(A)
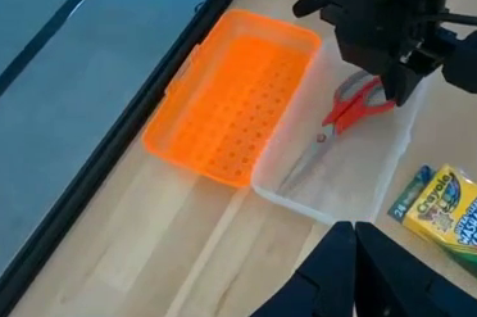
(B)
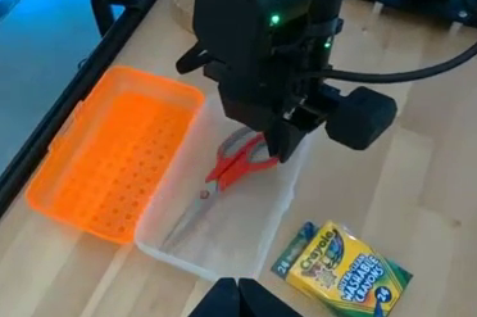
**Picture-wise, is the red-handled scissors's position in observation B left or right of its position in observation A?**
left

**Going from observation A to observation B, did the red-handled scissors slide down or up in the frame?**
down

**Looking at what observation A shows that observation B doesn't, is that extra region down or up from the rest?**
down

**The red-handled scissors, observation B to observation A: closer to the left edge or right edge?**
right edge

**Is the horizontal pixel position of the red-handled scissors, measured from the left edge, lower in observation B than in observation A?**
yes

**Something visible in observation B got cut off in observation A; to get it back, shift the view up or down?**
up

